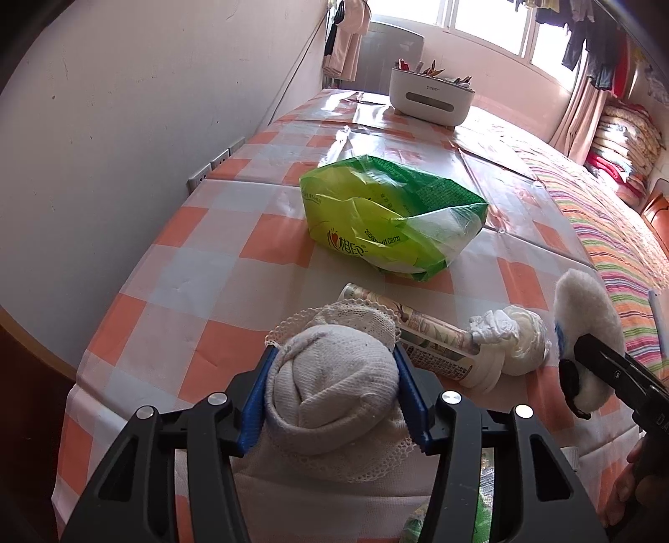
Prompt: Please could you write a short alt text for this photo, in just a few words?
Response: Gripper at a bundled white cloth on a checked tablecloth

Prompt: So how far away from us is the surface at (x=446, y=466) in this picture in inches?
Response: Depth: 1.9 in.

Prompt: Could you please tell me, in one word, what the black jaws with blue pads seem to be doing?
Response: Grasping

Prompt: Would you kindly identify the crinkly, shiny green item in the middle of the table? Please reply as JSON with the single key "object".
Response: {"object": "plastic bag"}

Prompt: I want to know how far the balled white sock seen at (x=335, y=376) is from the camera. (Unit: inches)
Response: The depth is 3.3 in.

